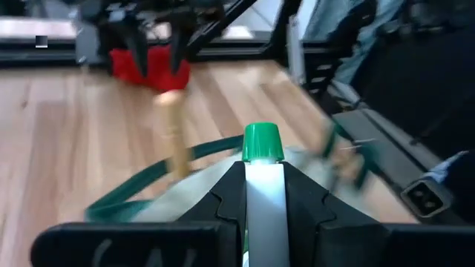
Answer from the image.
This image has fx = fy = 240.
The green cap at (261, 142) has a width of 16 millimetres.
The range from the camera to the green cap at (261, 142) is 98 millimetres.
